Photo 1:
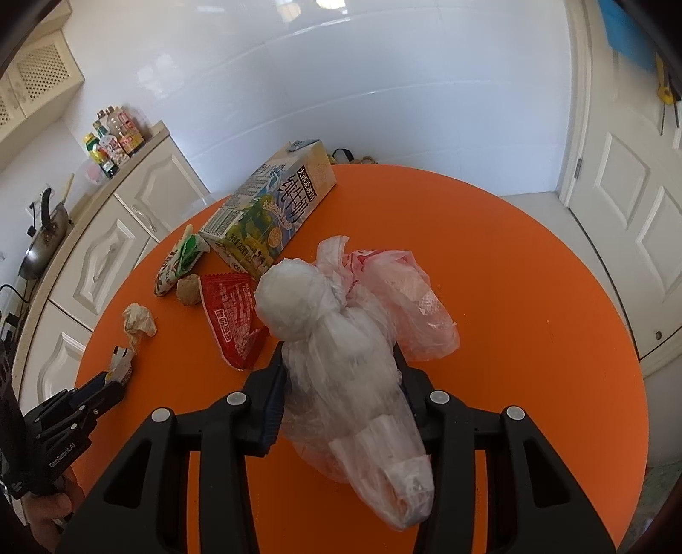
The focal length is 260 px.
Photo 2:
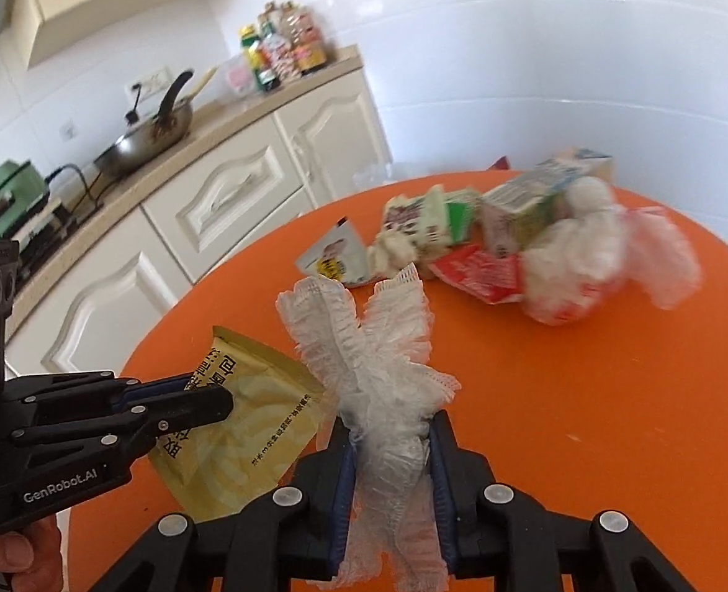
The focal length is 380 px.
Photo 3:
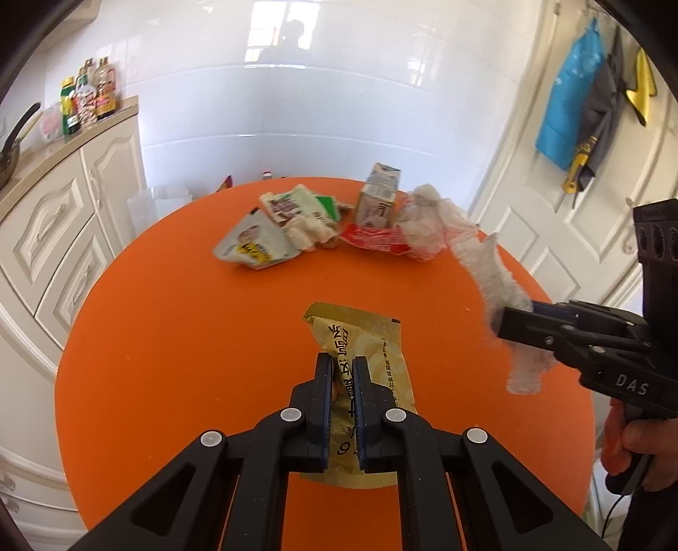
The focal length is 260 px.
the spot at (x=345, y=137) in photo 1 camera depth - 923 mm
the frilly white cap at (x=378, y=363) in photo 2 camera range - 116 mm
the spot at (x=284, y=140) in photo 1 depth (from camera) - 939 mm
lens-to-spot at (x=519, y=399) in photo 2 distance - 180 mm
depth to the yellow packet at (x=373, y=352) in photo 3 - 117 mm
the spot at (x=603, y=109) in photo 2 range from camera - 793 mm
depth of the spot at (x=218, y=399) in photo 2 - 168 mm
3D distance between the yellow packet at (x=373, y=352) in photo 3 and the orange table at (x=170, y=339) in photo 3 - 148 mm
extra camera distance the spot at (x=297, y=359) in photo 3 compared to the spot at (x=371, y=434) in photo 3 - 102 mm
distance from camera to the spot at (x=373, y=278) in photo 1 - 109 mm
